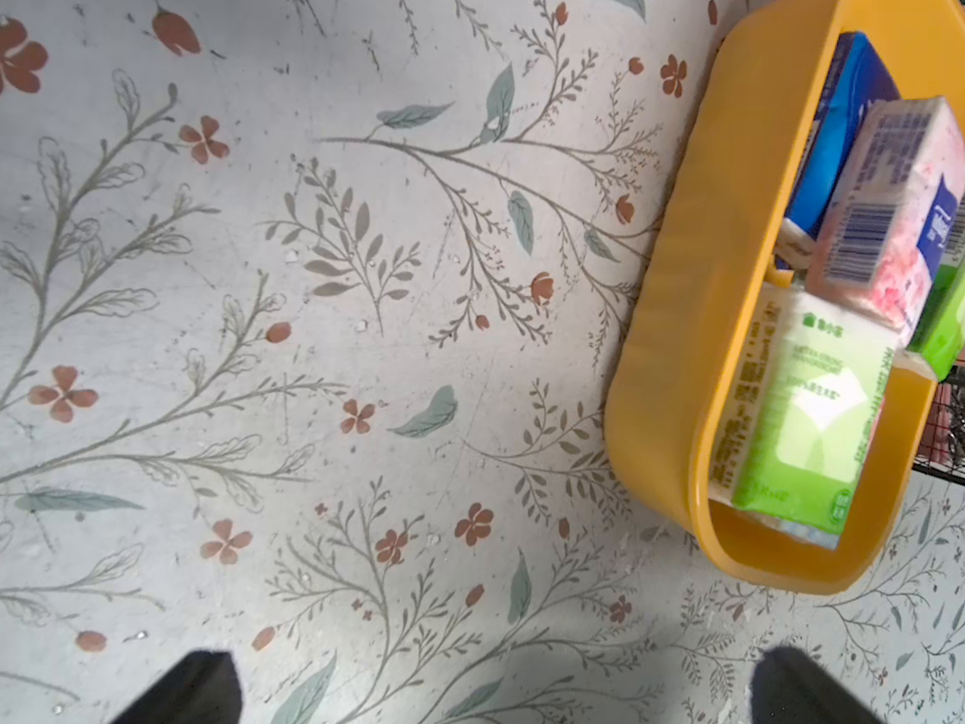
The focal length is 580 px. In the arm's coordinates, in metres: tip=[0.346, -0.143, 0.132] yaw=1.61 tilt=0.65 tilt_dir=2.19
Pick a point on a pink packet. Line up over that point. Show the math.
Pink packet: at (886, 219)
Going straight down, the gripper lands at: (297, 472)
Gap right in the image ≈ 0.183 m
Gap up in the image ≈ 0.078 m
Image right, in the arm's axes = (cos(yaw), sin(yaw)) = (cos(1.61), sin(1.61)) = (-0.039, 0.999)
Image up, in the arm's axes = (-sin(yaw), cos(yaw)) = (-0.999, -0.039)
Move = gap right × image right + gap up × image up = 0.183 × (-0.039, 0.999) + 0.078 × (-0.999, -0.039) = (-0.085, 0.180) m
Goal = tip + move = (0.346, -0.143) + (-0.085, 0.180) = (0.261, 0.037) m
Distance to move = √((-0.085)² + 0.180²) = 0.199 m
Lined up to begin with (within 0.02 m)? 0.199 ≥ 0.02, so no
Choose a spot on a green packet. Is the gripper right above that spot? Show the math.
Green packet: at (801, 414)
Going straight down, the gripper lands at: (297, 472)
Gap right in the image ≈ 0.141 m
Gap up in the image ≈ 0.017 m
Image right, in the arm's axes = (cos(yaw), sin(yaw)) = (cos(1.61), sin(1.61)) = (-0.039, 0.999)
Image up, in the arm's axes = (-sin(yaw), cos(yaw)) = (-0.999, -0.039)
Move = gap right × image right + gap up × image up = 0.141 × (-0.039, 0.999) + 0.017 × (-0.999, -0.039) = (-0.022, 0.140) m
Goal = tip + move = (0.346, -0.143) + (-0.022, 0.140) = (0.324, -0.003) m
Distance to move = √((-0.022)² + 0.140²) = 0.142 m
Lined up (within 0.02 m)? 0.142 ≥ 0.02, so no
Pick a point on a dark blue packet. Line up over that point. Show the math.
Dark blue packet: at (842, 129)
Going straight down, the gripper lands at: (297, 472)
Gap right in the image ≈ 0.188 m
Gap up in the image ≈ 0.111 m
Image right, in the arm's axes = (cos(yaw), sin(yaw)) = (cos(1.61), sin(1.61)) = (-0.039, 0.999)
Image up, in the arm's axes = (-sin(yaw), cos(yaw)) = (-0.999, -0.039)
Move = gap right × image right + gap up × image up = 0.188 × (-0.039, 0.999) + 0.111 × (-0.999, -0.039) = (-0.118, 0.183) m
Goal = tip + move = (0.346, -0.143) + (-0.118, 0.183) = (0.228, 0.040) m
Distance to move = √((-0.118)² + 0.183²) = 0.218 m
Lined up to begin with (within 0.02 m)? 0.218 ≥ 0.02, so no
